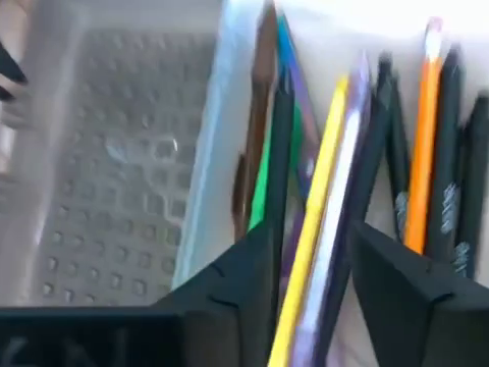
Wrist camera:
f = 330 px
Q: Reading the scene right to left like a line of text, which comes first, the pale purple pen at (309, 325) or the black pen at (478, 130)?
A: The black pen
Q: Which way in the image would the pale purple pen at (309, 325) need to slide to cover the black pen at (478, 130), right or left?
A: Right
